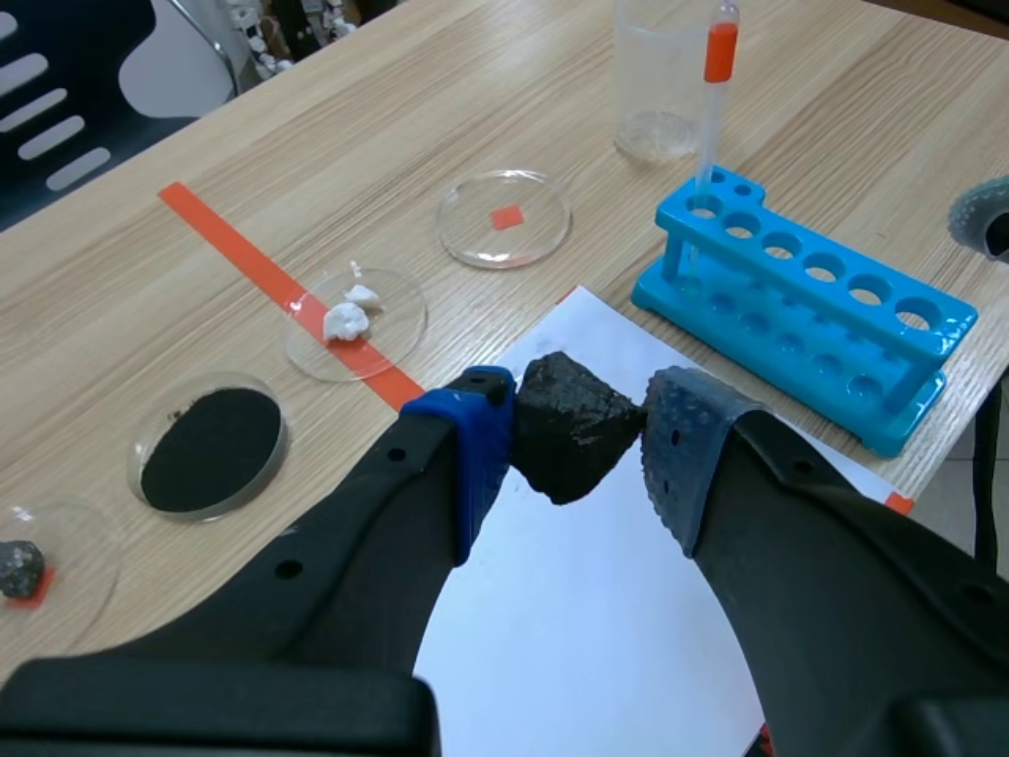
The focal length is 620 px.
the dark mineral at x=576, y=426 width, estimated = 2.6 centimeters
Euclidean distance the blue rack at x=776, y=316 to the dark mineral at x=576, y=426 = 25.5 centimeters
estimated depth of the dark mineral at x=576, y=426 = 13.5 centimeters
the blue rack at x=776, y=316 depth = 34.6 centimeters
